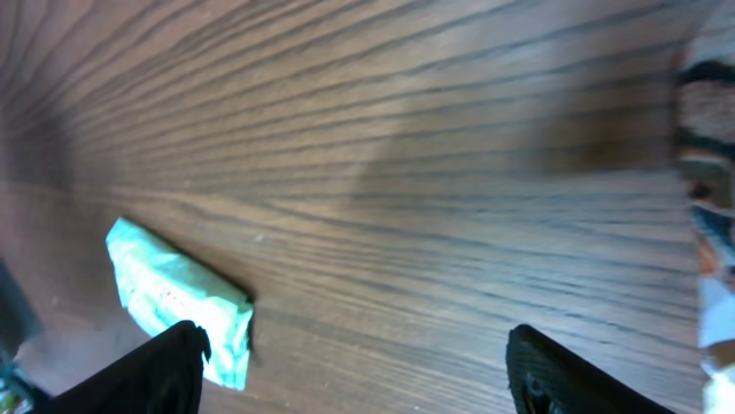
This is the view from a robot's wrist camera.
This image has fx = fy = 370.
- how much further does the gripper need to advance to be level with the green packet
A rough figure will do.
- Approximately 12 centimeters
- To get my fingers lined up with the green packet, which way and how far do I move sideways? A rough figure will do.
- 12 centimeters to the left
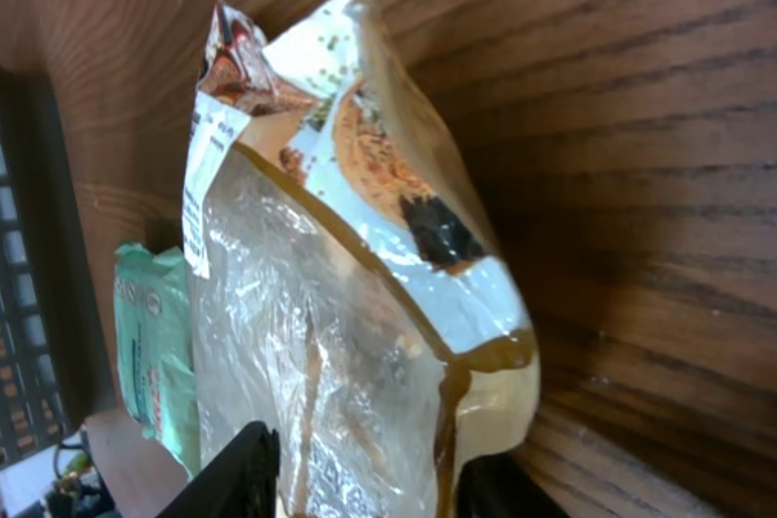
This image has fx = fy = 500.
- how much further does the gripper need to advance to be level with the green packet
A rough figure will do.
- Approximately 13 centimeters
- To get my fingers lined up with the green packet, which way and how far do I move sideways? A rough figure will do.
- 11 centimeters to the left
